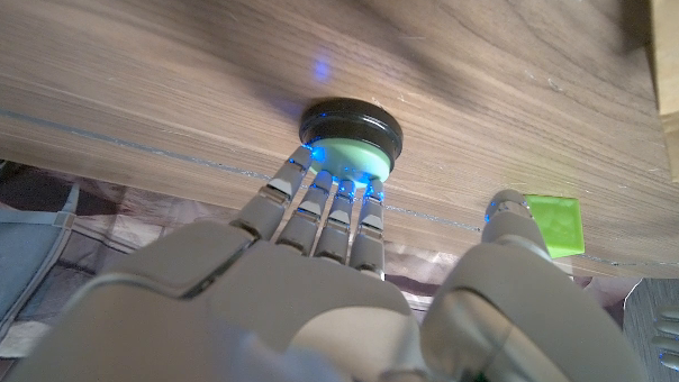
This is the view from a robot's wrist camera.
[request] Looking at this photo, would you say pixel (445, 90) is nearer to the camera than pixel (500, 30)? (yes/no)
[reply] No.
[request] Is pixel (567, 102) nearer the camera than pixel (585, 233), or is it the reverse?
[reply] Pixel (567, 102).
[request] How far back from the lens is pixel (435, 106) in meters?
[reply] About 0.128 m.
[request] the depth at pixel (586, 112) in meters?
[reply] About 0.116 m.
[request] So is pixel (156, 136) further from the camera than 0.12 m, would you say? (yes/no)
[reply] Yes.
